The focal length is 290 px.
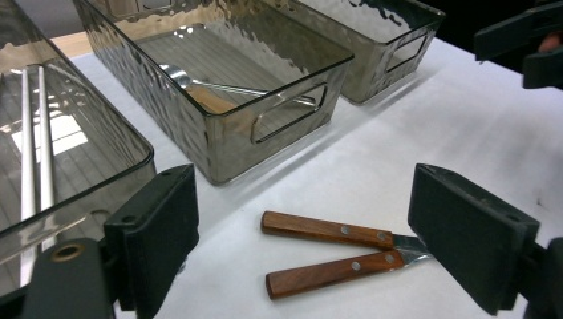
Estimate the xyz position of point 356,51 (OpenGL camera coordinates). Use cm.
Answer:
(7.8, 11.3, -29.9)

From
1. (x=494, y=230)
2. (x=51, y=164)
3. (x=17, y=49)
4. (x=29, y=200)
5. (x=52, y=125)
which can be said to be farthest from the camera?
(x=17, y=49)

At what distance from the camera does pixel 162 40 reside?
1.224ft

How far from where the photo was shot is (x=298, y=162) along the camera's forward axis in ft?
0.873

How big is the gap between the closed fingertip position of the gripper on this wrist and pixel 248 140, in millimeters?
115

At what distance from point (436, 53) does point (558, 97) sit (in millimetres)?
176

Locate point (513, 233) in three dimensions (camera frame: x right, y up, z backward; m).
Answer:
(0.050, -0.016, -0.062)

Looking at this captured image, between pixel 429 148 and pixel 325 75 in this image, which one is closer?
pixel 325 75

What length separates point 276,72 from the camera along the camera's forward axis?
1.126 ft

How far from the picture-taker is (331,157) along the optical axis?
0.276m

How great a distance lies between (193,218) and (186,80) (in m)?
0.238

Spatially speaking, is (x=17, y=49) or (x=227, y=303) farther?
(x=17, y=49)

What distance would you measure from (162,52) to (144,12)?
57 millimetres

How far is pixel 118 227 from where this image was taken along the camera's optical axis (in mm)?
62

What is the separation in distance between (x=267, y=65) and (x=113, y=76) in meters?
0.173

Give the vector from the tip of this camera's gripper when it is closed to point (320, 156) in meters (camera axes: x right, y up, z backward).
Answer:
(0.028, 0.011, -0.161)

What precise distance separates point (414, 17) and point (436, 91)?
10.0 cm

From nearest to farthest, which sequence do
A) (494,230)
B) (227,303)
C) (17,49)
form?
(494,230), (227,303), (17,49)

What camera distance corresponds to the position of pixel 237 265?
0.646ft

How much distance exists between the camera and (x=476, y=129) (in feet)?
1.099

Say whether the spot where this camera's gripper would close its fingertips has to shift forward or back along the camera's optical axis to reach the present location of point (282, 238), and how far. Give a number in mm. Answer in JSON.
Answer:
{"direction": "forward", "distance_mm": 101}

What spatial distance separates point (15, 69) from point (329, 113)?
0.328m

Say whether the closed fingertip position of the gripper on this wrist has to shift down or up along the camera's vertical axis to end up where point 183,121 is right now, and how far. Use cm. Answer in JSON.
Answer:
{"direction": "up", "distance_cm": 3.6}

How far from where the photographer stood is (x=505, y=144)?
323 millimetres

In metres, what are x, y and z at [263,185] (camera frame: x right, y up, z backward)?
(-0.015, -0.021, -0.244)

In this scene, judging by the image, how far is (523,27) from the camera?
229 millimetres

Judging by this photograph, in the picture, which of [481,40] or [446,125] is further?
[446,125]
